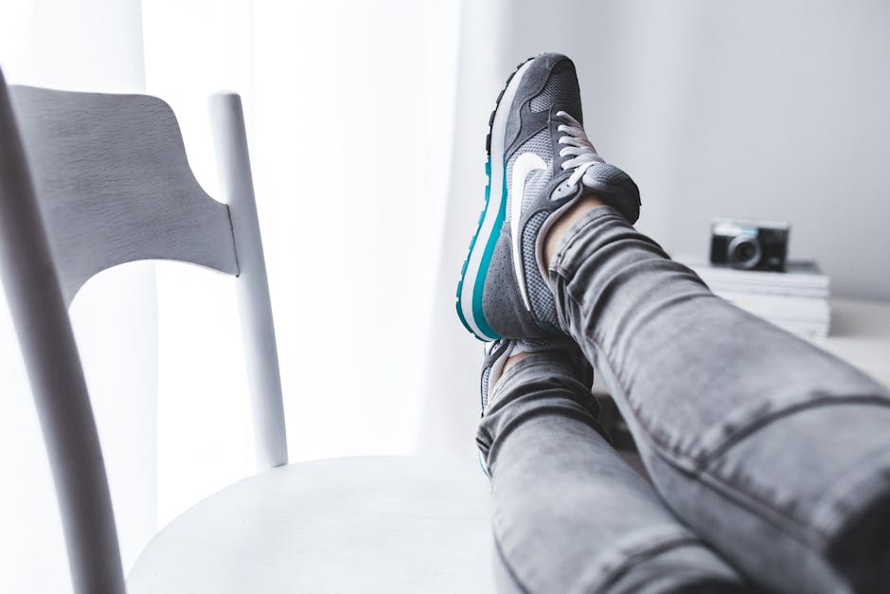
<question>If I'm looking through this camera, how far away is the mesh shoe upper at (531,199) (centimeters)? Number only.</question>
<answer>101.9</answer>
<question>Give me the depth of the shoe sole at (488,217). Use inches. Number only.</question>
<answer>43.2</answer>
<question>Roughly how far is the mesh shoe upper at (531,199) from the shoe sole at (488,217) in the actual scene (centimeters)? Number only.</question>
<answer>8.8</answer>
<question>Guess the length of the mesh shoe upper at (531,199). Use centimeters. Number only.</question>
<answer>27.8</answer>
